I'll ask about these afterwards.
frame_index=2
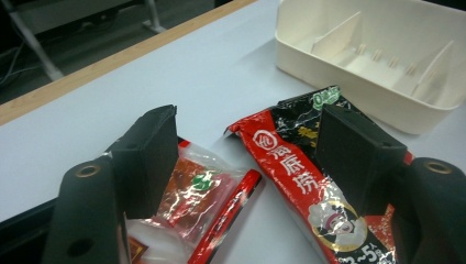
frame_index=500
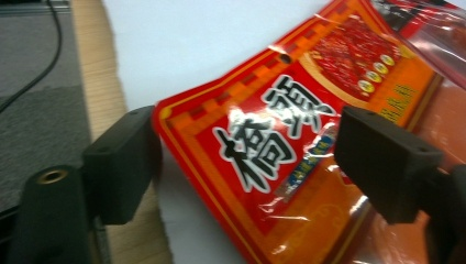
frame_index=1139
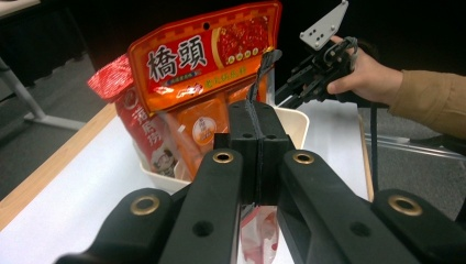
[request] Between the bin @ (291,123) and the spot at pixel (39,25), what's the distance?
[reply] 251.0 cm
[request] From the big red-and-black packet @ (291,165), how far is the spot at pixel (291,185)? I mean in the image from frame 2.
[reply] 2.1 cm
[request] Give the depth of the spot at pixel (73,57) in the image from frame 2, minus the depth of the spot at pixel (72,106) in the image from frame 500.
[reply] 76.6 cm
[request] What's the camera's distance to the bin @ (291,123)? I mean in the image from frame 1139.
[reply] 36.9 cm
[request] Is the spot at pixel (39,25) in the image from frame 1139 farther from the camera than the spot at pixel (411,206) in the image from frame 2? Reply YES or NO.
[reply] YES
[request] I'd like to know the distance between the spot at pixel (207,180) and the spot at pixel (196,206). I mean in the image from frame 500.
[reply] 1.6 cm
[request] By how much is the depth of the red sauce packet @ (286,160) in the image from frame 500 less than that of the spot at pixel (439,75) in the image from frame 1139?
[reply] 27.2 cm
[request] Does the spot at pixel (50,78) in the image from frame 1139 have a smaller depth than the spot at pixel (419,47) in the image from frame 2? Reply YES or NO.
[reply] NO
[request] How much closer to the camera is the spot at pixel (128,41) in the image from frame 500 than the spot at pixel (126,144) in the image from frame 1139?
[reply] 34.0 cm
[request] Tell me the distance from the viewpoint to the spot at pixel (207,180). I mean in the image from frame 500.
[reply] 8.7 cm
